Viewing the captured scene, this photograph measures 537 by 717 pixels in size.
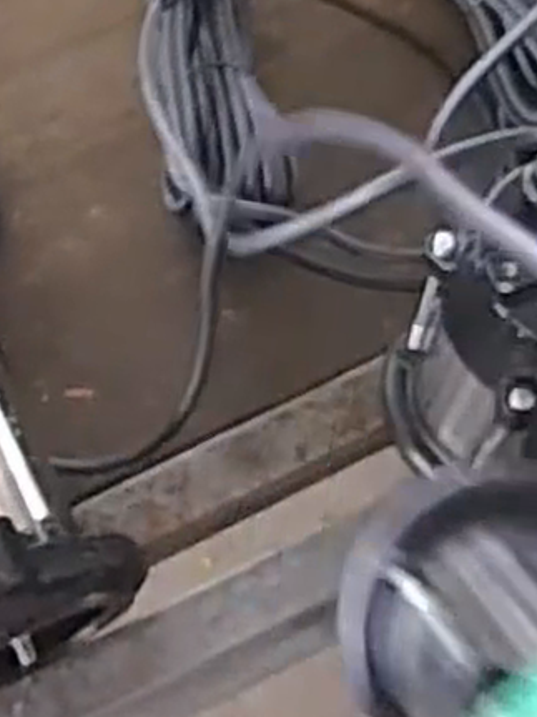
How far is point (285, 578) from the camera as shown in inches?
25.77

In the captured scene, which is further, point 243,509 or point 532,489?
point 243,509

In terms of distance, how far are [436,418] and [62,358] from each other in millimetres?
203

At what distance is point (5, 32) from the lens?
763mm

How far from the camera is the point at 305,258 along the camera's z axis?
2.205ft

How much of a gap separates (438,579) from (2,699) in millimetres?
258

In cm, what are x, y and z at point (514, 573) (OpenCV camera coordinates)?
(8.8, 7.7, 47.6)

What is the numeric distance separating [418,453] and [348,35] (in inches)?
10.40

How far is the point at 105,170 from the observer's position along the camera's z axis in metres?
0.718

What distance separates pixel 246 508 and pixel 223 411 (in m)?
0.051

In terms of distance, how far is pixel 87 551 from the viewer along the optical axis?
0.549m

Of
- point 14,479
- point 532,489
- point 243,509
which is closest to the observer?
point 532,489

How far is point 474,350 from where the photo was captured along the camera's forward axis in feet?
1.753

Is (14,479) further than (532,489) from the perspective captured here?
Yes

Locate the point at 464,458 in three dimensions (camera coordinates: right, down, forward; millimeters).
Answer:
(96, 48, 639)

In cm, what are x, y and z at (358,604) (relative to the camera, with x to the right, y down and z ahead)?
(3.2, 8.9, 47.9)

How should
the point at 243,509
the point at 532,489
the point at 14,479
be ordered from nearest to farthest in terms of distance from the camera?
the point at 532,489 < the point at 14,479 < the point at 243,509

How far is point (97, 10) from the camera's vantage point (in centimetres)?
76.7

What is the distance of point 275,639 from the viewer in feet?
2.153

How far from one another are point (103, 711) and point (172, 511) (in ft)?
0.332

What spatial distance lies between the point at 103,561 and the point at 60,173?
25.5 centimetres

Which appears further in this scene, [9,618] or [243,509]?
[243,509]

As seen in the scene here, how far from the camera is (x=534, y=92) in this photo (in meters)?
0.713
